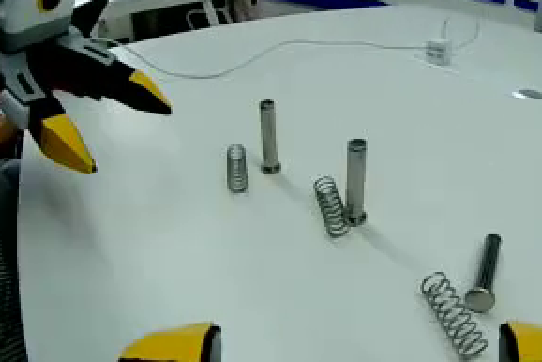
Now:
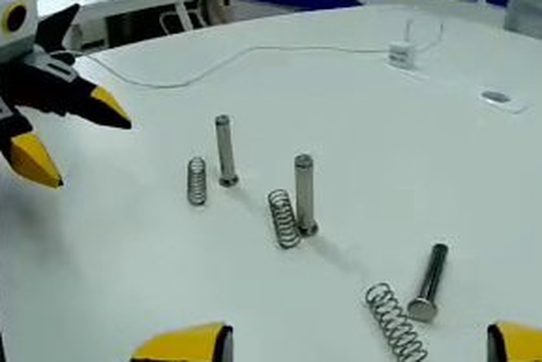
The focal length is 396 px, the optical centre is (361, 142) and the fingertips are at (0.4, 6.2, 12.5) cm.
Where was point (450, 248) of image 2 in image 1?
[502, 239]
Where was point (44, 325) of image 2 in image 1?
[68, 315]
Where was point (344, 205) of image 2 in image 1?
[390, 195]
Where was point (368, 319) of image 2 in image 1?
[424, 310]
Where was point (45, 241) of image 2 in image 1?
[74, 228]
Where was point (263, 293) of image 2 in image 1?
[308, 283]
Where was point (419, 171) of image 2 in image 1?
[463, 164]
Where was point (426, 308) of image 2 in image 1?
[485, 298]
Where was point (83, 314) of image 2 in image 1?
[113, 303]
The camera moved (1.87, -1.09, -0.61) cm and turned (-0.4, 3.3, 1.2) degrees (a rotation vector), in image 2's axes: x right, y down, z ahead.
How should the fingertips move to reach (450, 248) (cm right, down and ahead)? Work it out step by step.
Same point in image 1: (502, 239)
Lens distortion: too large to triangulate
Depth by eye ≈ 26.3 cm
Right of the camera ≈ 6.2 cm
Down from the camera ≈ 7.4 cm
Offset = (right, down, depth) - fingertips = (6.2, 7.4, 26.3) - (0.4, 6.2, 12.5) = (5.8, 1.2, 13.8) cm
Between the fingers? no
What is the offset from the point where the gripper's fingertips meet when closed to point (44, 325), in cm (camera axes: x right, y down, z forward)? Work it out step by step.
Same point in image 1: (68, 315)
Lens distortion: too large to triangulate
Depth by eye ≈ 16.2 cm
Right of the camera ≈ -19.2 cm
Down from the camera ≈ 11.1 cm
Offset = (right, down, depth) - fingertips = (-19.2, 11.1, 16.2) - (0.4, 6.2, 12.5) = (-19.6, 4.9, 3.7) cm
Between the fingers? no
